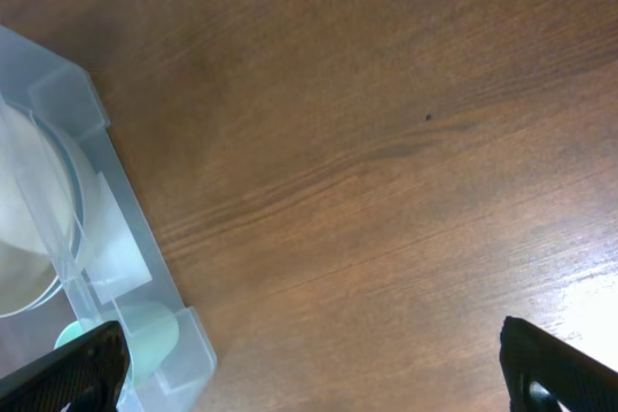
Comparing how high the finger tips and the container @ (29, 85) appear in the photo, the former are lower.
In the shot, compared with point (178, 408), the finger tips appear higher.
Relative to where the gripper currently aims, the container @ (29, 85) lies 28.6 centimeters to the left and 2.6 centimeters up.
